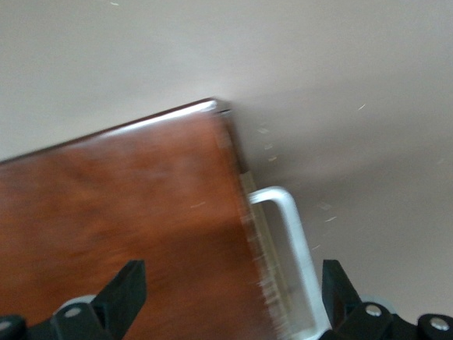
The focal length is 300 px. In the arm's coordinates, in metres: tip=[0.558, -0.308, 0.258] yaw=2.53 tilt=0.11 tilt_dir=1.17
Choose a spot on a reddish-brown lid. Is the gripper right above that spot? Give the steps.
Reddish-brown lid: at (117, 217)
Going straight down, the gripper lands at: (235, 226)
Offset right in the image: about -0.086 m
Offset up in the image: about 0.009 m
Image right, in the arm's axes = (cos(yaw), sin(yaw)) = (cos(2.53), sin(2.53)) = (-0.819, 0.574)
Image up, in the arm's axes = (-sin(yaw), cos(yaw)) = (-0.574, -0.819)
Move = offset right * image right + offset up * image up = -0.086 * (-0.819, 0.574) + 0.009 * (-0.574, -0.819) = (0.065, -0.057) m
Target = tip + move = (0.558, -0.308) + (0.065, -0.057) = (0.623, -0.365) m
Distance to move = sqrt(0.065^2 + (-0.057)^2) = 0.086 m
Lined up (within 0.02 m)? 0.086 >= 0.02, so no
